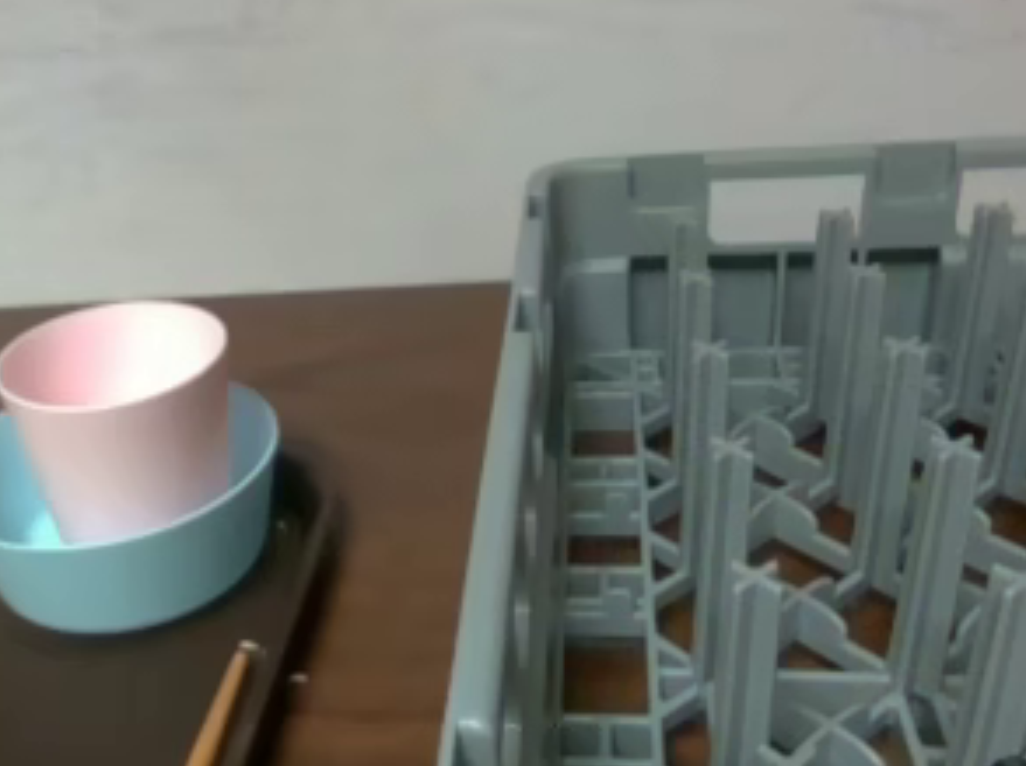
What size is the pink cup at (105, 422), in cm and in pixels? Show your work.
True size ≈ 6.5 cm
Opposite edges: (26, 449), (226, 382)
Apparent size = √((226 − 26)² + (449 − 382)²) = 211 px
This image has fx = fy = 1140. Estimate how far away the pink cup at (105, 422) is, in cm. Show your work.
Depth = focal length × true size ÷ apparent size = 1140 × 6.5 ÷ 211 = 35.1 cm
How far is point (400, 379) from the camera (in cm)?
52.5
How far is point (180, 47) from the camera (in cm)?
56.8
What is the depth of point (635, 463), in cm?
41.7
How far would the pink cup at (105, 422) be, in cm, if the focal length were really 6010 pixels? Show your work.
Depth = focal length × true size ÷ apparent size = 6010 × 6.5 ÷ 211 = 185.1 cm
